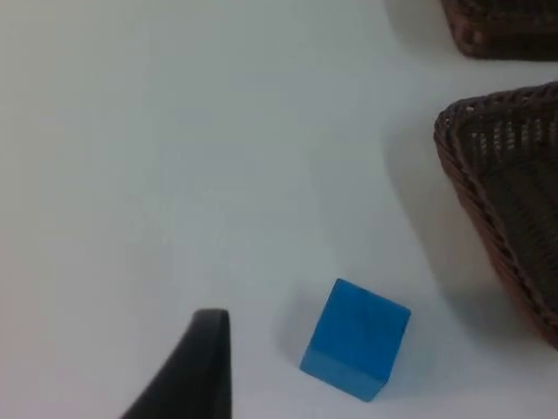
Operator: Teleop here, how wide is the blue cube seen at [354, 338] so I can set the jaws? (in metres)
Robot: 0.049m
